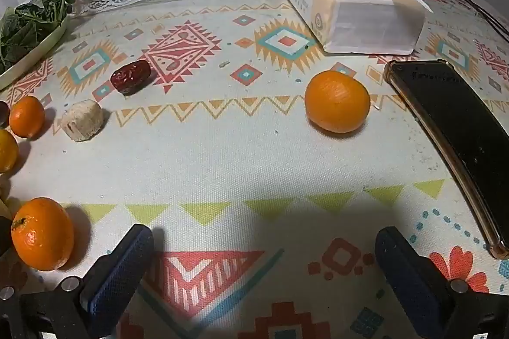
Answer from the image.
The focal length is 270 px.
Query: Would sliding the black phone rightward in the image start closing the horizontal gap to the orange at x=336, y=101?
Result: No
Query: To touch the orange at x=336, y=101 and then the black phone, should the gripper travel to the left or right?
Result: Right
